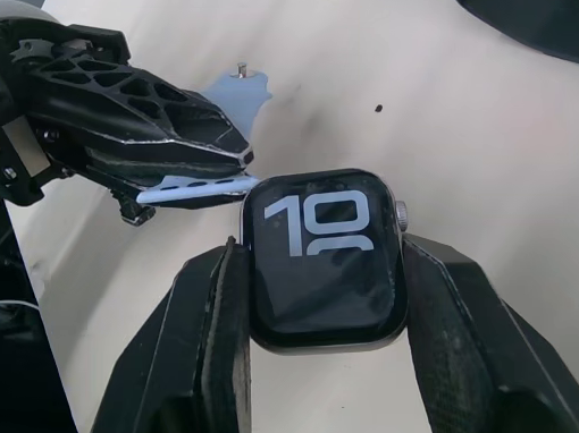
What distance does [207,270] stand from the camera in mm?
83

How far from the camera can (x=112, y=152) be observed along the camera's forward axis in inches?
4.41

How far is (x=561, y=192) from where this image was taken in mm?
129

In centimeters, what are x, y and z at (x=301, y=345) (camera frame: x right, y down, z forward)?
(0.2, 2.5, 8.9)

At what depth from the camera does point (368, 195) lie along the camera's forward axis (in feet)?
0.315

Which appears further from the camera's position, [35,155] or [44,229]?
[44,229]

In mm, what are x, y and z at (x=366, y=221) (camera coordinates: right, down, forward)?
(16, 1, 94)

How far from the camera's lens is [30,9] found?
0.159m

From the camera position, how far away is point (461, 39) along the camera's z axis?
16.0 cm

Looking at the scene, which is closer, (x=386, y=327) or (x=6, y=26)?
(x=386, y=327)

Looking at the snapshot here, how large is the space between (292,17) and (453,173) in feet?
0.405

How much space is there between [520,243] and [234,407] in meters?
0.103

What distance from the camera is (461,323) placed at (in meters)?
0.066

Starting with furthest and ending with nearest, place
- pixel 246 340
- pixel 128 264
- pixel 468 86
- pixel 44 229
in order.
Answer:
1. pixel 44 229
2. pixel 128 264
3. pixel 468 86
4. pixel 246 340

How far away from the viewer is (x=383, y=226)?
94mm

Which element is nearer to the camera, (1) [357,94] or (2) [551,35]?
(2) [551,35]

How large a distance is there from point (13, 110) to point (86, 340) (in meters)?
0.175

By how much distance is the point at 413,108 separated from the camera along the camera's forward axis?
165 mm

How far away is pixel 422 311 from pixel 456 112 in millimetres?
94

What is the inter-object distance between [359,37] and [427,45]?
0.033 metres

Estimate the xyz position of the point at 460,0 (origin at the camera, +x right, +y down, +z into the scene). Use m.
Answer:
(0.060, -0.076, 0.159)

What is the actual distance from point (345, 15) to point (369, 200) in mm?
135

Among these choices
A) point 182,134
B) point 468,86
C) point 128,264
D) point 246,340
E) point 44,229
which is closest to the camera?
point 246,340
